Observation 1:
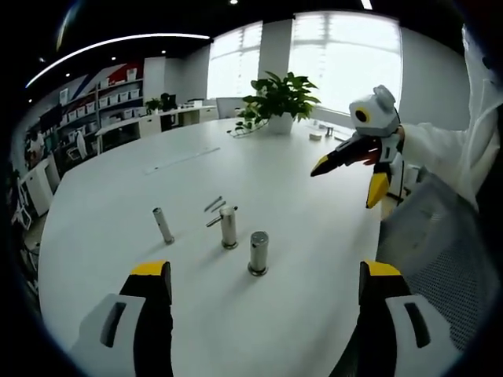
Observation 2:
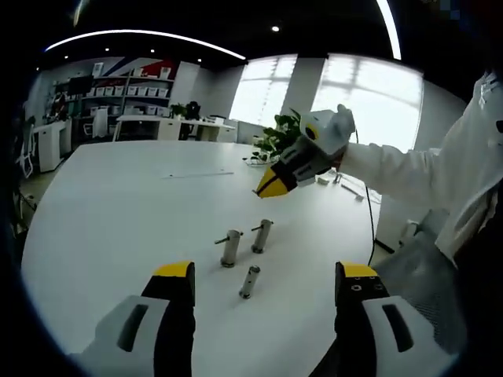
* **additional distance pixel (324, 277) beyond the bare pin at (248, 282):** 8.2 cm
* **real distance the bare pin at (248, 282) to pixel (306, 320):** 10.8 cm
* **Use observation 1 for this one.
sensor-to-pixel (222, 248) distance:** 23.2 cm
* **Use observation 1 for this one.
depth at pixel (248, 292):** 17.5 cm
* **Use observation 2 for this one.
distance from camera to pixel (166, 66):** 341.4 cm
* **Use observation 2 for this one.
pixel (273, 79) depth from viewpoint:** 307.8 cm
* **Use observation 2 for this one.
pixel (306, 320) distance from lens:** 18.2 cm
